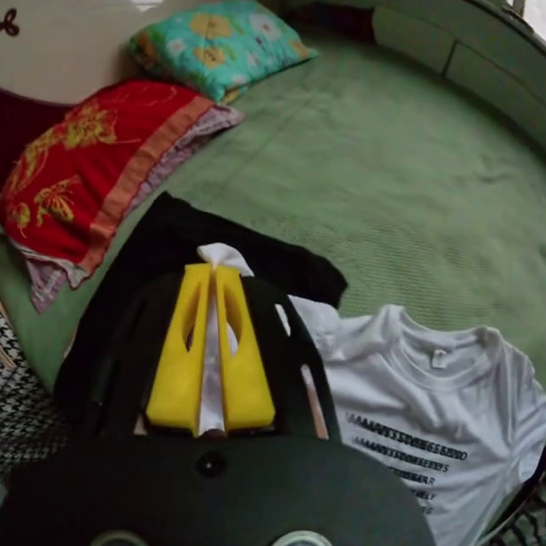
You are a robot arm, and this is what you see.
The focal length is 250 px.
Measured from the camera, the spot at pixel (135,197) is 49 cm away.
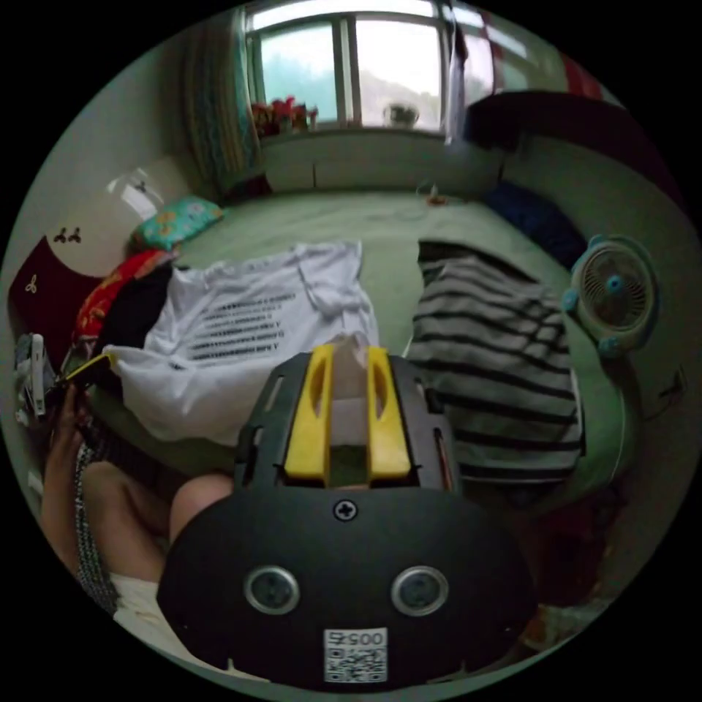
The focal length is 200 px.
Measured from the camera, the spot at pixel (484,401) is 21 cm away.
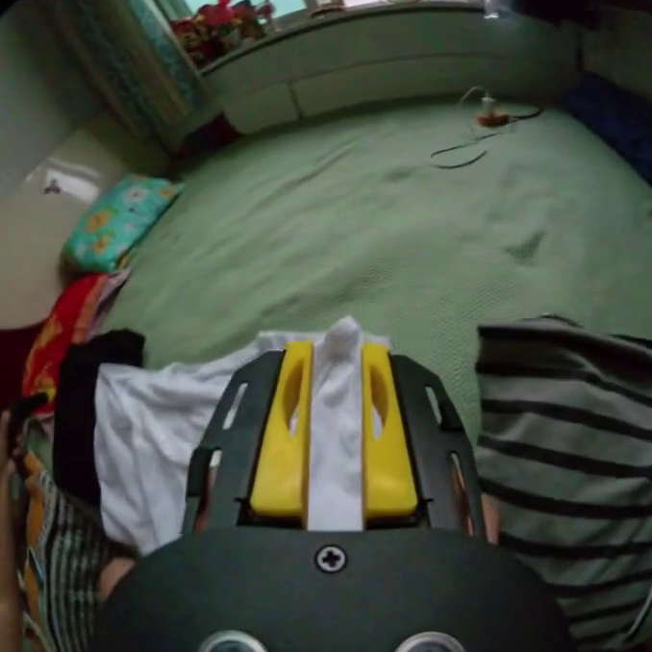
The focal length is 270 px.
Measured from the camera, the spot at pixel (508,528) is 15 cm away.
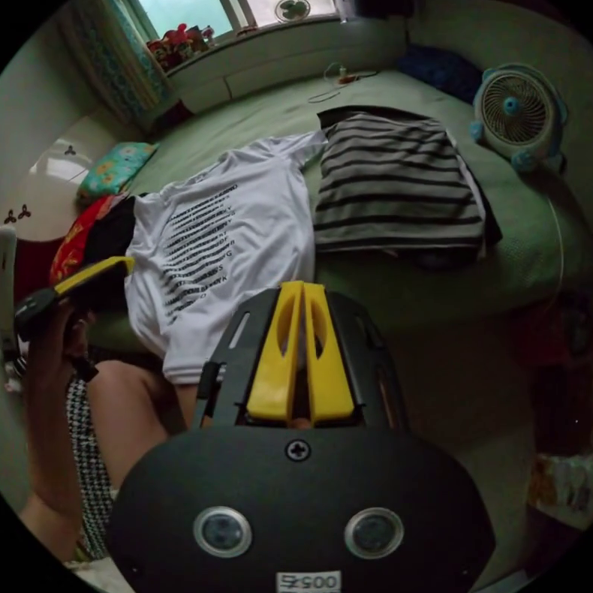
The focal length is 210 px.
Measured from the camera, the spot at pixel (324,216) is 36 cm away.
